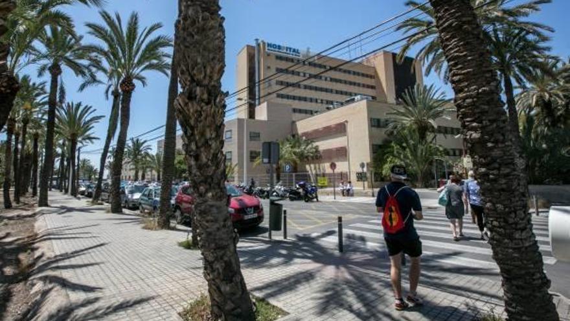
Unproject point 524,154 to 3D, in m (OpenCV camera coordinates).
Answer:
(13.99, -0.34, 19.88)

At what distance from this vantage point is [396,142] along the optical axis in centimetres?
3656

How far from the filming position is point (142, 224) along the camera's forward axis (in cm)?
1329

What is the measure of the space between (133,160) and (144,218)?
6061cm

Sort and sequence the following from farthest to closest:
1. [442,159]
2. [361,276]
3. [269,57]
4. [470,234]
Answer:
[269,57]
[442,159]
[470,234]
[361,276]

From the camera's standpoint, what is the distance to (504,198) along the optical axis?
3055 millimetres

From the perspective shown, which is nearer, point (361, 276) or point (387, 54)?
point (361, 276)

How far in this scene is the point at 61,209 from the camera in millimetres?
19984

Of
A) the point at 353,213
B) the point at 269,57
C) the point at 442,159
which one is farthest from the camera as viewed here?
the point at 269,57

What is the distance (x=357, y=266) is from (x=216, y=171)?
3.95 m

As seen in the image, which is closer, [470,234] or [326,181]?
[470,234]

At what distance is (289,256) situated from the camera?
7.55 m

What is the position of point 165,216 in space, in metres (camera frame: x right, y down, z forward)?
(-4.14, 1.95, 11.82)

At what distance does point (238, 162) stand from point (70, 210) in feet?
102

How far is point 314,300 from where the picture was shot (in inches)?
182

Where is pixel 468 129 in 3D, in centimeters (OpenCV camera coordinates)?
(178, -30, 330)

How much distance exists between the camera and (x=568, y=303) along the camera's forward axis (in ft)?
14.0

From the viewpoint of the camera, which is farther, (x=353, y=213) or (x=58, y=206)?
(x=58, y=206)

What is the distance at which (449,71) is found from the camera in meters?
3.52

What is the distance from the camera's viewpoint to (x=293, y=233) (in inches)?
428

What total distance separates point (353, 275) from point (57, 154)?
3377 inches

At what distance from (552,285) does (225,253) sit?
527cm

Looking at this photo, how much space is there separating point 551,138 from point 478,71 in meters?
21.4
